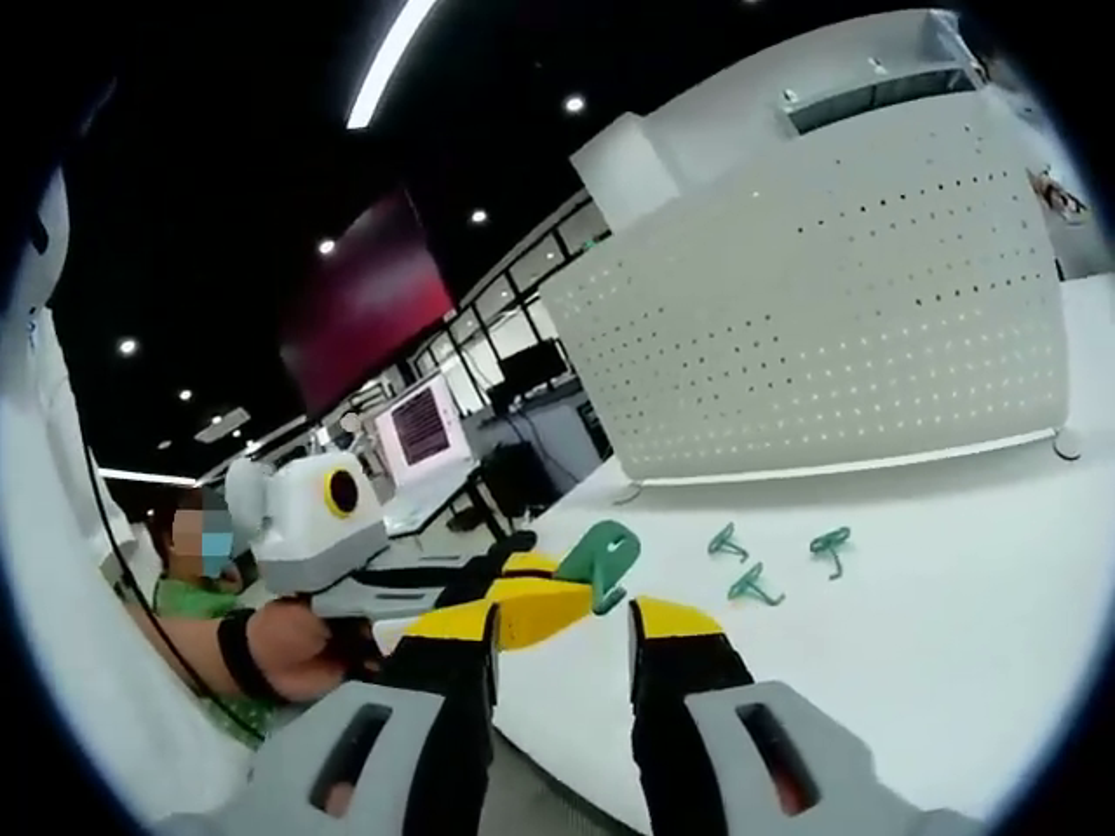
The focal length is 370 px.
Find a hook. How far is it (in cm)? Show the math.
Location: (605, 561)
Edge pixels: (578, 542), (621, 579)
Span in pixels = √((621 - 578)² + (579 - 542)²) = 57 px
Physical span ≈ 2.4 cm
Distance from the camera = focal length × physical span / span in pixels = 370 × 2.4 / 57 = 15.6 cm
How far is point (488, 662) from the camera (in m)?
0.073
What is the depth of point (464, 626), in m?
0.085
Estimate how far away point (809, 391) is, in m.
0.352
